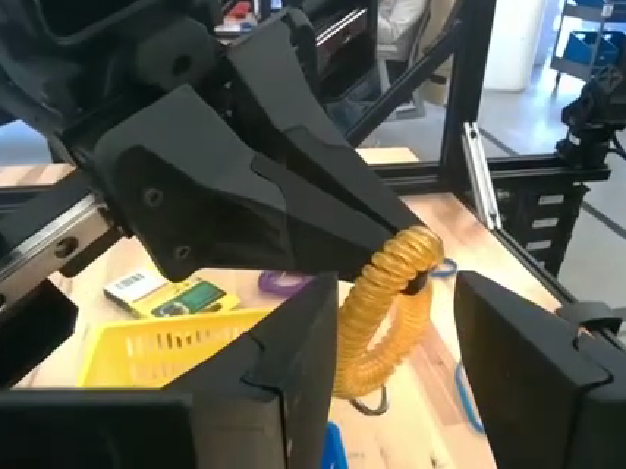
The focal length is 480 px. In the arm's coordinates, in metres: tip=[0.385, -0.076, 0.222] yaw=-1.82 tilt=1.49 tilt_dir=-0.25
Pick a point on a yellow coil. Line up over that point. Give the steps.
Yellow coil: at (409, 255)
Spot straight below the gripper: (403, 292)
Offset right in the picture ≈ 0.001 m
Offset up in the picture ≈ 0.003 m
Picture right, in the arm's axes = (cos(yaw), sin(yaw)) = (cos(-1.82), sin(-1.82)) = (-0.247, -0.969)
Picture up, in the arm's axes = (-sin(yaw), cos(yaw)) = (0.969, -0.247)
Move = offset right * picture right + offset up * picture up = 0.001 * (-0.247, -0.969) + 0.003 * (0.969, -0.247) = (0.003, -0.002) m
Goal = tip + move = (0.385, -0.076) + (0.003, -0.002) = (0.388, -0.078) m
Distance to move = sqrt(0.003^2 + (-0.002)^2) = 0.004 m
Lined up already (within 0.02 m)? 0.004 < 0.02, so yes
